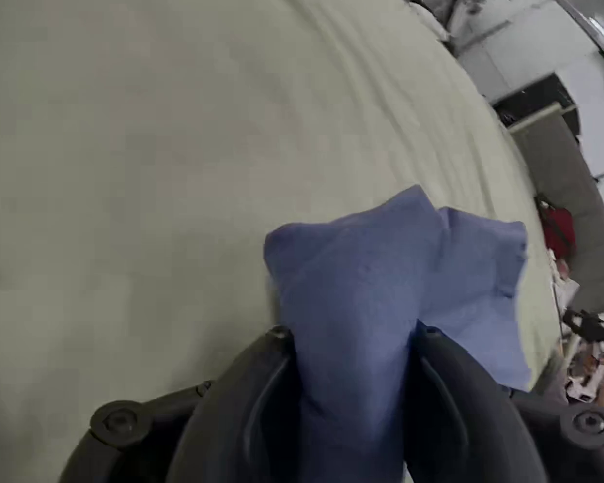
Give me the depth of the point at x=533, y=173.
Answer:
about 1.058 m
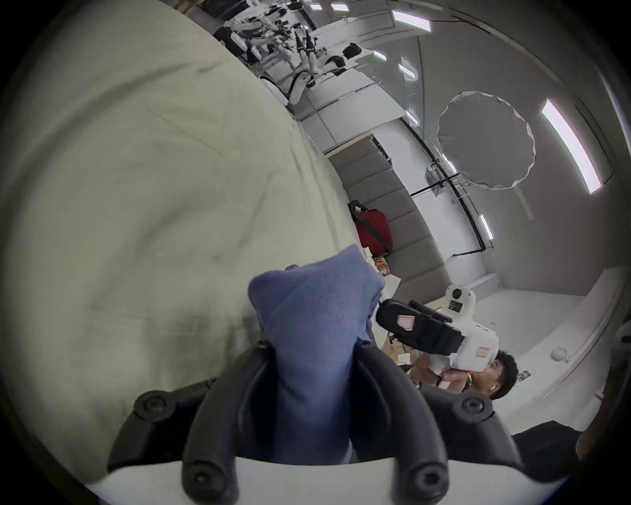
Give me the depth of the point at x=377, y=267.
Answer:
about 0.812 m
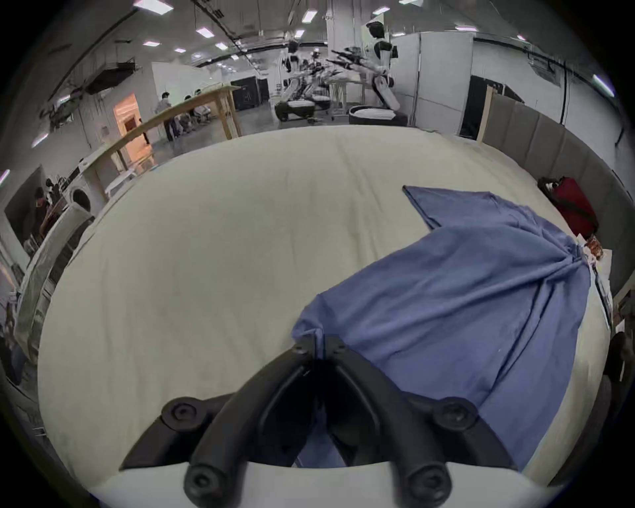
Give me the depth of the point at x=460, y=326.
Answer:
about 0.128 m
